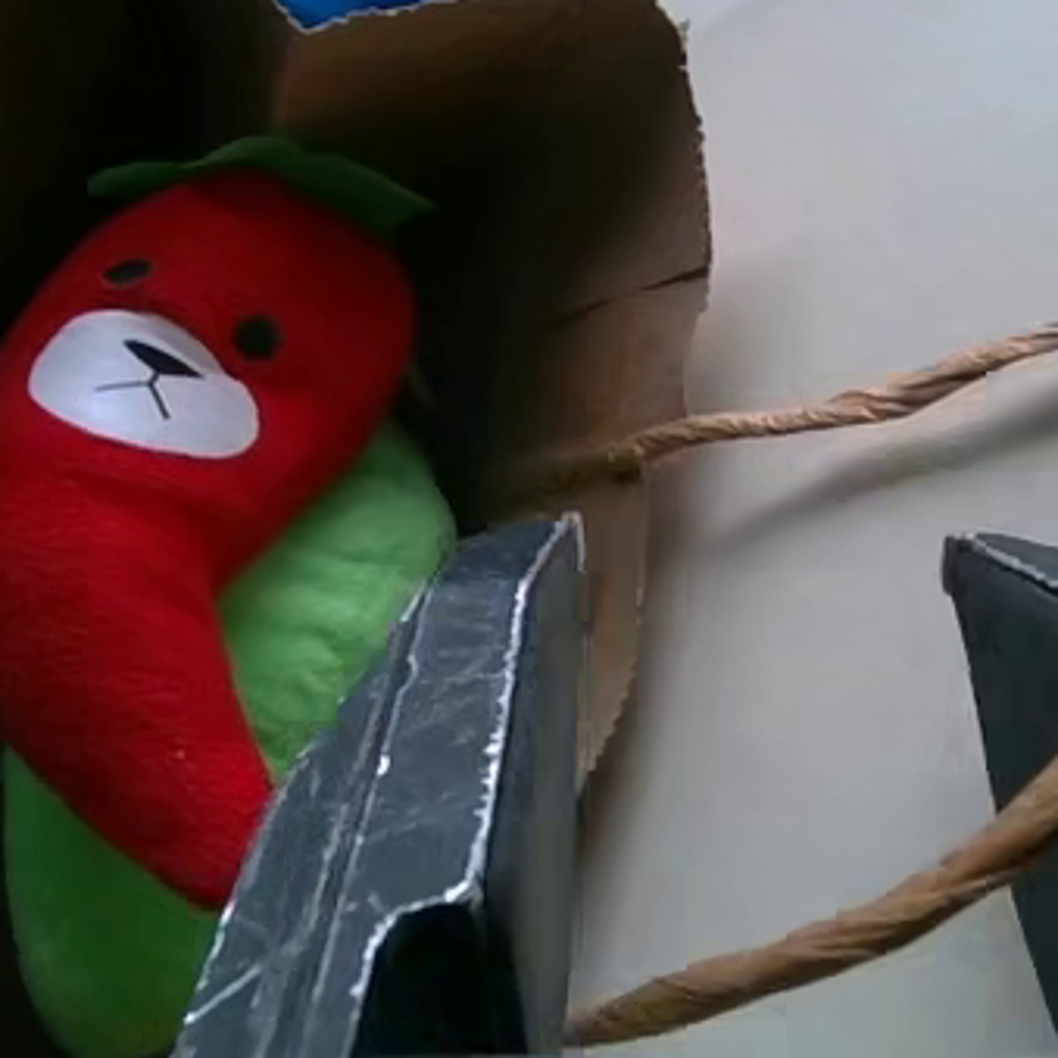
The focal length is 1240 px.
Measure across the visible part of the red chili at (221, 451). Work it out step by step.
Physical size: about 10.0 cm
Endpoints: (3, 843), (375, 175)
Apparent size = sqrt((375 - 3)^2 + (843 - 175)^2) = 765 px
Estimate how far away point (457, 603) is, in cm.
7.8
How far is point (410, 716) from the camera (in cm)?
6.9
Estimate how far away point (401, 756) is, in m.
0.067
